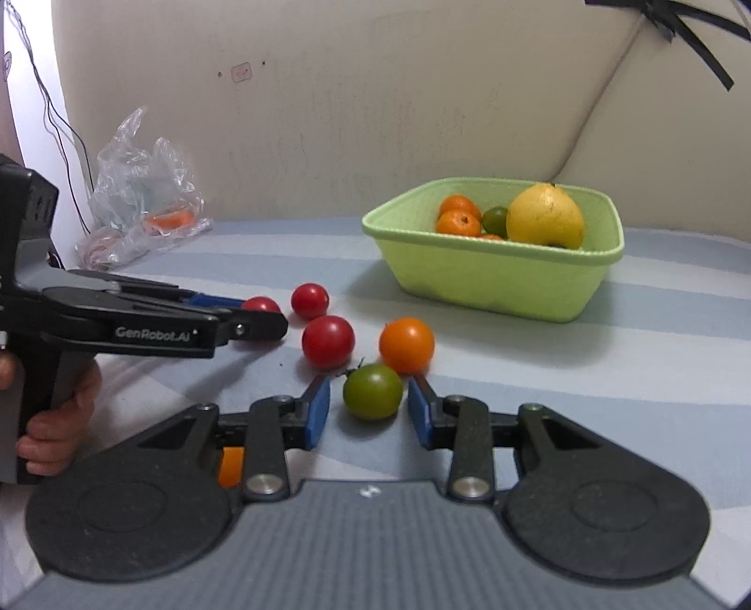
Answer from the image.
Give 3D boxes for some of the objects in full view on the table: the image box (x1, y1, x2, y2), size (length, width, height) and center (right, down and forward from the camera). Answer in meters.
1. green tomato: [343, 364, 403, 420]; [0.025, 0.012, 0.036]; [0.000, 0.045, 0.151] m

